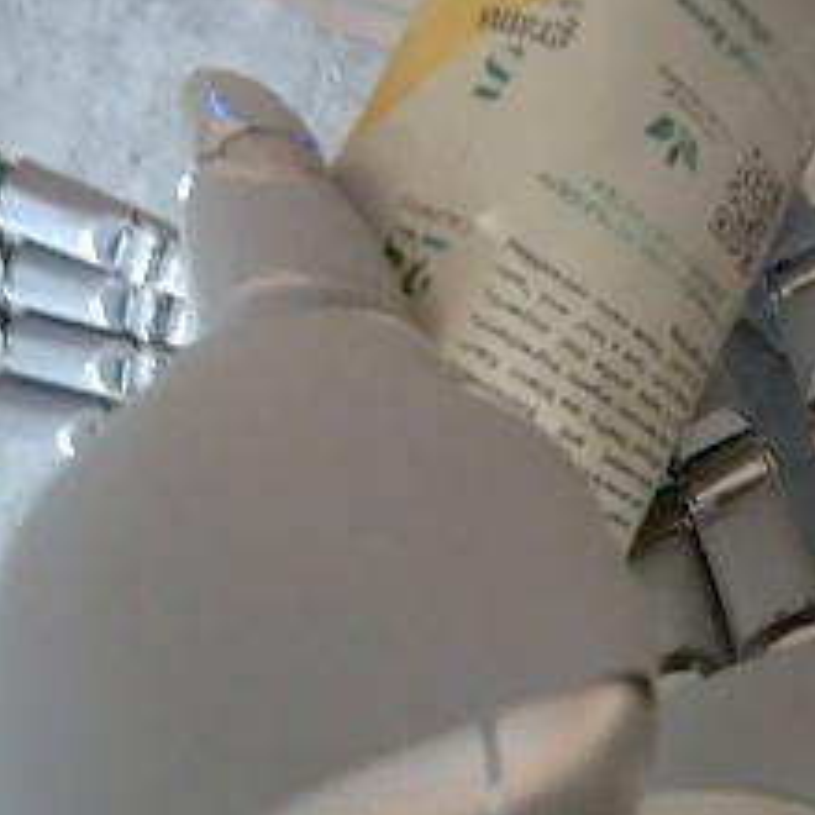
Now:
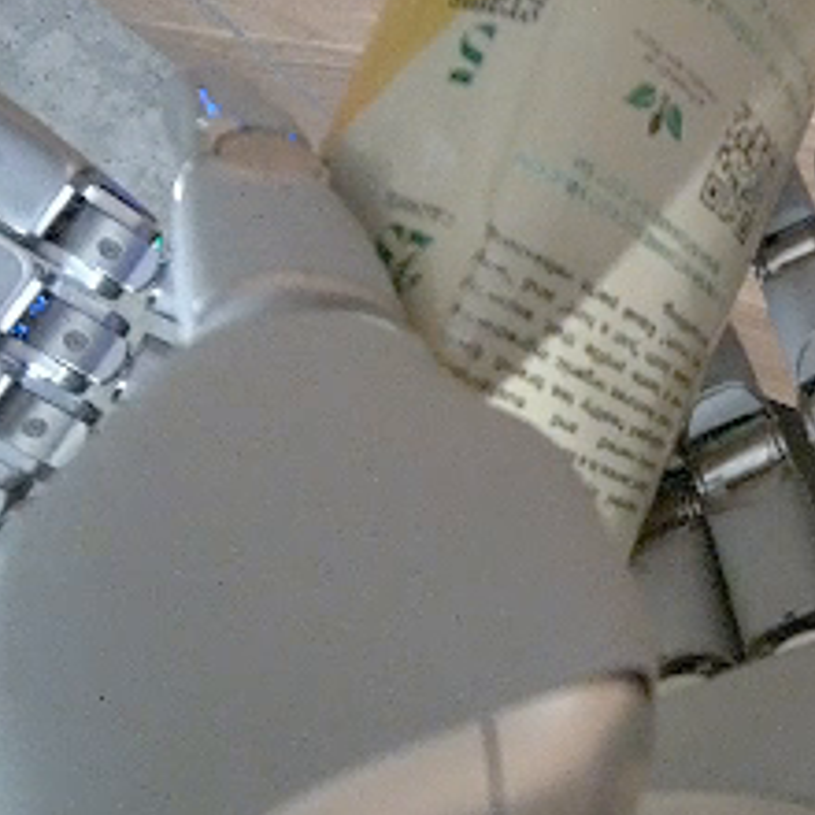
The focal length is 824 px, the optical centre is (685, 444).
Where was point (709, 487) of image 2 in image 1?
moved
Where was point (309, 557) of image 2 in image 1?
moved
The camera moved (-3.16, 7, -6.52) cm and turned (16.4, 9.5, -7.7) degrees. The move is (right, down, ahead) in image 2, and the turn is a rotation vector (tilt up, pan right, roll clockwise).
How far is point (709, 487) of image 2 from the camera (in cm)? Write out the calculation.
Same point in image 1: it moved, so can't triangulate
Depth ≈ 11.9 cm
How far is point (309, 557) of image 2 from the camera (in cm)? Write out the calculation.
Same point in image 1: it moved, so can't triangulate
Depth ≈ 5.0 cm
